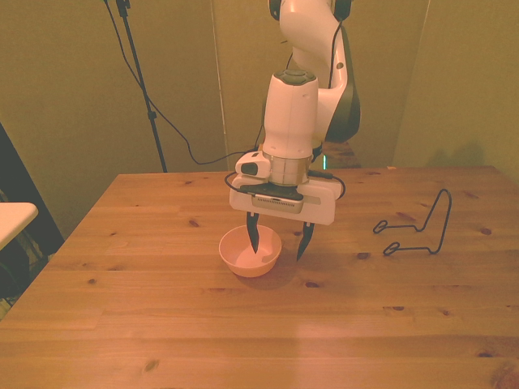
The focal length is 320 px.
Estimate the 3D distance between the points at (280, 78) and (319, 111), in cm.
11.0
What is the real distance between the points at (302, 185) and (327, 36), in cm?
31.1
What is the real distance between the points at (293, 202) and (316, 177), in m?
0.061
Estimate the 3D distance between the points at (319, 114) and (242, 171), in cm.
17.1
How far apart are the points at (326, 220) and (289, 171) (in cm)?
11.8
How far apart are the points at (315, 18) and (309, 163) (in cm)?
30.7
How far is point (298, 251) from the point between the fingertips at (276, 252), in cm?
5.0
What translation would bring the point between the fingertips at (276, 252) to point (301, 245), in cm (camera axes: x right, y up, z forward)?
4.5, 2.0, -3.5
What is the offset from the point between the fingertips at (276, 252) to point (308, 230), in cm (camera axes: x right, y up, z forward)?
5.7, 5.0, -5.1
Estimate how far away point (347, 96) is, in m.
0.574
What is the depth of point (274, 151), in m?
0.532
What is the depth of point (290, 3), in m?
0.652
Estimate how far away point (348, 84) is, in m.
0.599
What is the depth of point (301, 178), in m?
0.551
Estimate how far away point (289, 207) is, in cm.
58.9
